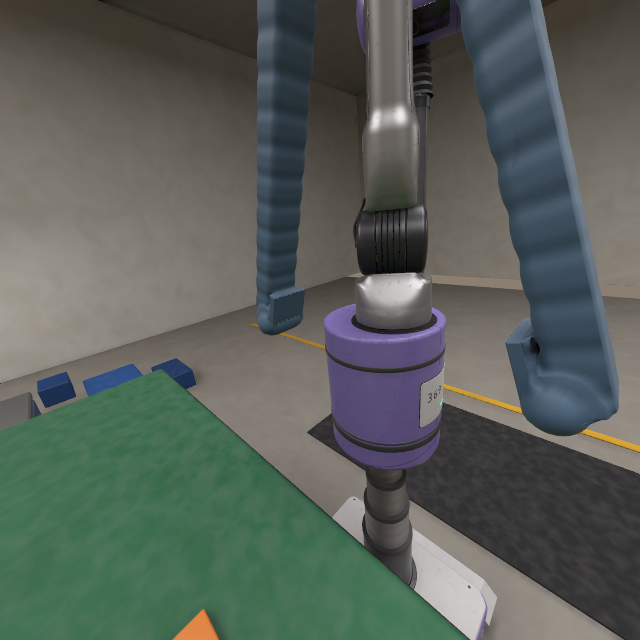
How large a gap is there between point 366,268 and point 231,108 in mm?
5540

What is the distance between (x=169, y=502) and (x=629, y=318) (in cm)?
487.3

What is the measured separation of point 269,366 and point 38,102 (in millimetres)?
3963

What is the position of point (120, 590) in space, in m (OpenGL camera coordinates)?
(-0.351, -0.476, -0.489)

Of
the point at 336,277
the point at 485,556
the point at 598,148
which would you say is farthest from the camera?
the point at 336,277

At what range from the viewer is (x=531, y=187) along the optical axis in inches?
4.14

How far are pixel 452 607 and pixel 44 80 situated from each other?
18.188 ft

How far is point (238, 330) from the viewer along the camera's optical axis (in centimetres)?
425.5

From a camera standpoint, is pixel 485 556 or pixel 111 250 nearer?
pixel 485 556

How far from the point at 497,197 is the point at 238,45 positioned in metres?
5.193

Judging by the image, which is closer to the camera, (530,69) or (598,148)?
(530,69)

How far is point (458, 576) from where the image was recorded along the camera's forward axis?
95.4 centimetres

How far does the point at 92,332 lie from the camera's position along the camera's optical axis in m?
3.824

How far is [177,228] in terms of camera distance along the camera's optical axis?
4.364 metres

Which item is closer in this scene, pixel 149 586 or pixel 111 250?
pixel 149 586

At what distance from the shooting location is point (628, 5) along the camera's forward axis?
371.7 centimetres

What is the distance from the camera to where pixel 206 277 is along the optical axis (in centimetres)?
481.6

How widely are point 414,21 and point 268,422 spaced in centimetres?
221.6

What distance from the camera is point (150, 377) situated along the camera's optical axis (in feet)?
4.065

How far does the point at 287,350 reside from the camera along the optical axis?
3397 mm

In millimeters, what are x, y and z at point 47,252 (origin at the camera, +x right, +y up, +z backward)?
(-3321, 823, -3386)

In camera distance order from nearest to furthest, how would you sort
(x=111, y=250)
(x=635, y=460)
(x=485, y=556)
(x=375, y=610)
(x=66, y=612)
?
1. (x=375, y=610)
2. (x=66, y=612)
3. (x=485, y=556)
4. (x=635, y=460)
5. (x=111, y=250)

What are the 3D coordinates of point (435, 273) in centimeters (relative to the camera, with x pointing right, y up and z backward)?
(274.7, 110.6, -660.7)
